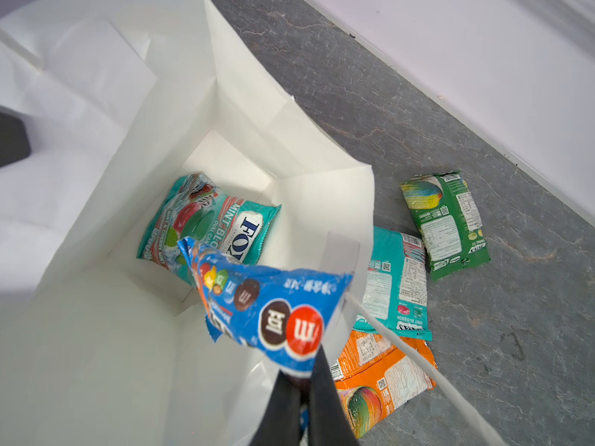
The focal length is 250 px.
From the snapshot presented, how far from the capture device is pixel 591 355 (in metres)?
0.43

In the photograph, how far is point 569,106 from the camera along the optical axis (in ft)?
1.28

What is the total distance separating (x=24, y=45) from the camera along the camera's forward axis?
95 mm

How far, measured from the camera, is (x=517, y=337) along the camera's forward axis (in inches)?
16.27

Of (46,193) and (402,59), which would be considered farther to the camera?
(402,59)

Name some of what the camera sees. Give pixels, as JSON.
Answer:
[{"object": "white cord handle", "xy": [404, 348]}]

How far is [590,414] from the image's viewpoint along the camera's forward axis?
0.41 m

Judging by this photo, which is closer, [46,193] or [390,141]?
[46,193]

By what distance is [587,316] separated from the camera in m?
0.44

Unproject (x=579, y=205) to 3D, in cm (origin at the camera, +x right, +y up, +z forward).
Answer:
(56.0, 3.3, 48.6)

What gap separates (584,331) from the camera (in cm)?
43.3

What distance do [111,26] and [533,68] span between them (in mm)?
554

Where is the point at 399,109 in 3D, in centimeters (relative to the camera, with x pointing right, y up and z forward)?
(19.6, 20.6, 47.3)

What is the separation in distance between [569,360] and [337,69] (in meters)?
0.63

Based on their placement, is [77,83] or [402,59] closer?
[77,83]

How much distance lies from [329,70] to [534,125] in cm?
38.4

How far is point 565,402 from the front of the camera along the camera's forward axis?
0.40 meters

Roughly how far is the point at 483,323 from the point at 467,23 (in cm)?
45.9
